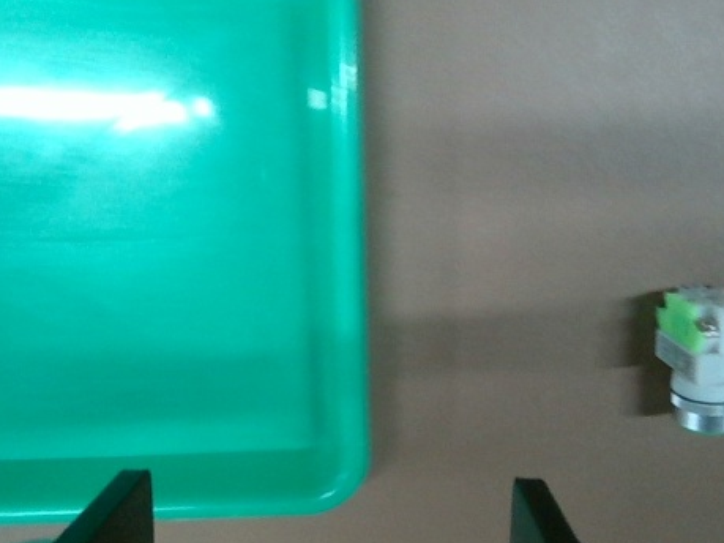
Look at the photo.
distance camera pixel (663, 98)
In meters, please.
~0.263 m
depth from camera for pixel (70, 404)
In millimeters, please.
~288 mm
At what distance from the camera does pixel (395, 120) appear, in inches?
~10.3 in
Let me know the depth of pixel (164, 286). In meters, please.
~0.275 m
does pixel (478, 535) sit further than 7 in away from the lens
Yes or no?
yes
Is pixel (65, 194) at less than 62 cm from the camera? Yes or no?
yes
